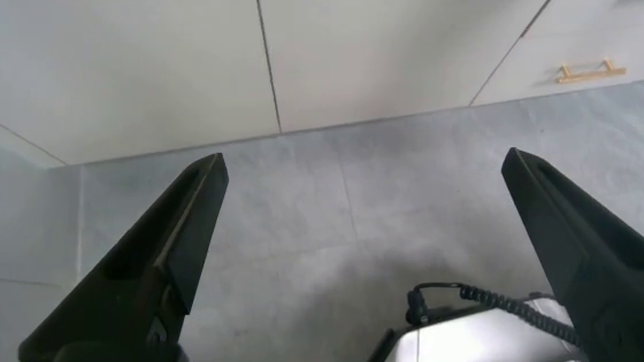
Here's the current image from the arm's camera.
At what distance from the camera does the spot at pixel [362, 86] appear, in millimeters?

584

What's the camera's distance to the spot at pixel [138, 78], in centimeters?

46.7

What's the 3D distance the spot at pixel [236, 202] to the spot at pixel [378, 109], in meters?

0.335

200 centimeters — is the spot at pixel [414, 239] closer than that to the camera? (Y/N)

Y

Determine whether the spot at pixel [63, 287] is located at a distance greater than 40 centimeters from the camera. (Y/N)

Y

